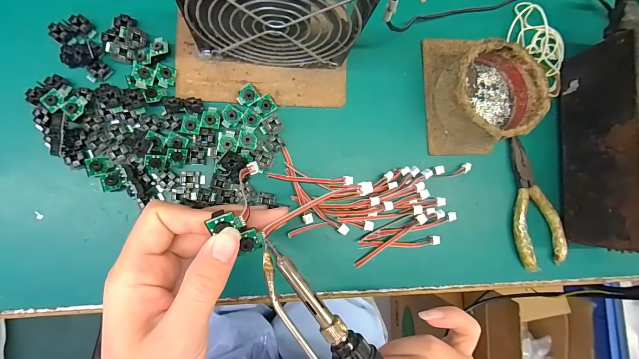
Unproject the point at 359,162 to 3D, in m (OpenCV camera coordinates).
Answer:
(0.035, -0.015, 0.275)

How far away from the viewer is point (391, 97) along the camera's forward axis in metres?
0.284

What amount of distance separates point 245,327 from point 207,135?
23.3 cm

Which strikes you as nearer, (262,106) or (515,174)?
(262,106)

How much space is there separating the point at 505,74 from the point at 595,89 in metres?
0.072

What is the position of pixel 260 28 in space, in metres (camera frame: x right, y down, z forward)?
(-0.041, -0.103, 0.206)

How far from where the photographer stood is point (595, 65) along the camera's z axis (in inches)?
10.98

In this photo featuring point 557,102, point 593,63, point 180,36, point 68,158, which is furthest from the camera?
point 557,102

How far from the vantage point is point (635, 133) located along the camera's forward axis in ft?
0.810

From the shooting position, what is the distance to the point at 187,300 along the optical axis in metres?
0.138

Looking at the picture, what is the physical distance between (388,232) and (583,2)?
321 mm

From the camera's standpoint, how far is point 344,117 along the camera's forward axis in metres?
0.275

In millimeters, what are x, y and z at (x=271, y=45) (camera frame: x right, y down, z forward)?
(-36, -101, 229)

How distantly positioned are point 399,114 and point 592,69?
6.88 inches

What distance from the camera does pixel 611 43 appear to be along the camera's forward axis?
0.268 m

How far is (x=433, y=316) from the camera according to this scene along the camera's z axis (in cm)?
18.7

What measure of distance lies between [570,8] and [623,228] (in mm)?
230

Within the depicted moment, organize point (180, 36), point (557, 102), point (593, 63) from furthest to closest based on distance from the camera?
point (557, 102) → point (593, 63) → point (180, 36)

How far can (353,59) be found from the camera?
0.912 feet

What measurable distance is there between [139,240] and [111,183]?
0.378 feet

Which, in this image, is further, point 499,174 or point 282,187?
point 499,174

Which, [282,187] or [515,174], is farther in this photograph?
[515,174]

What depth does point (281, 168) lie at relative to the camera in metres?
0.262
